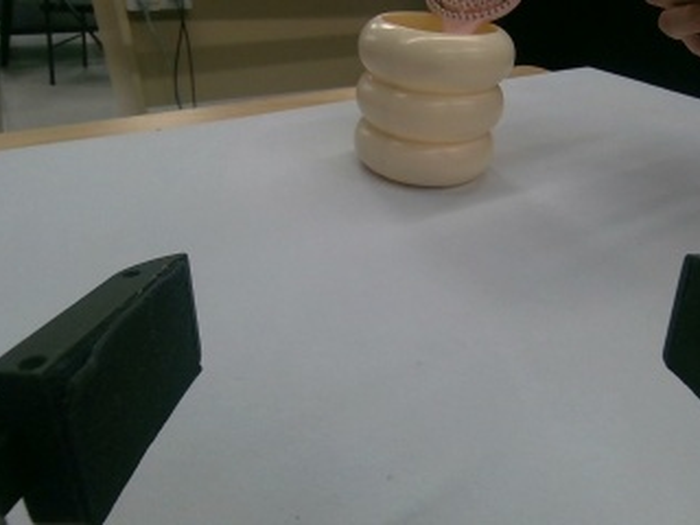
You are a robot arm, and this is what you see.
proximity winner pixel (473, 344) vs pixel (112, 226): pixel (473, 344)
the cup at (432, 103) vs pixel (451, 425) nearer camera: pixel (451, 425)
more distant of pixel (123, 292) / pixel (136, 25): pixel (136, 25)
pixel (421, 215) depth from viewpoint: 0.30 metres
